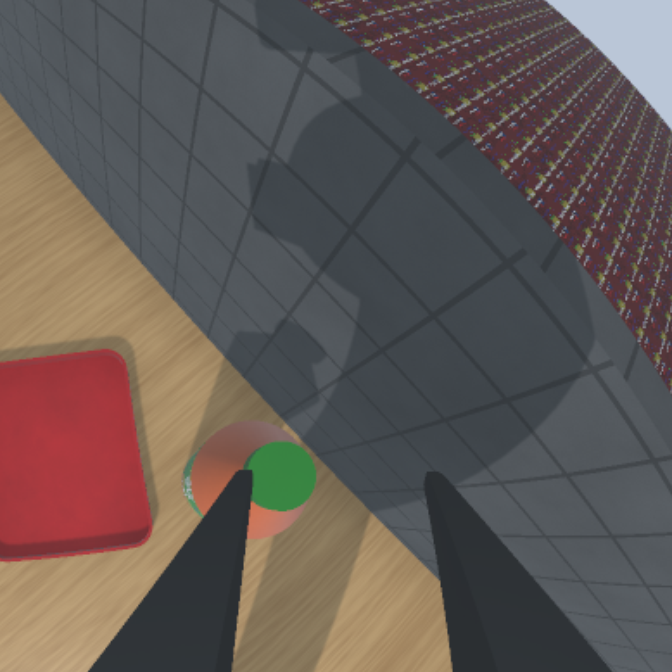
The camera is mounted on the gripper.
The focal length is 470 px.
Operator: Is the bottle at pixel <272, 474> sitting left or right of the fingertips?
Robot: left
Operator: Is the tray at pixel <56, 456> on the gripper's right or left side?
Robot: Left!
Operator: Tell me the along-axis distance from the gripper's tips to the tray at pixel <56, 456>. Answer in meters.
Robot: 0.176m in the pointing direction.
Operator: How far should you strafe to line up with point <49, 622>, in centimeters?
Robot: About 20.8cm left, I think.
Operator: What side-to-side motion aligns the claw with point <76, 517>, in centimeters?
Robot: Should be 18.7cm left.
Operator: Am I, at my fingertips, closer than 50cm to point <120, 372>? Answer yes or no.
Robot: Yes.
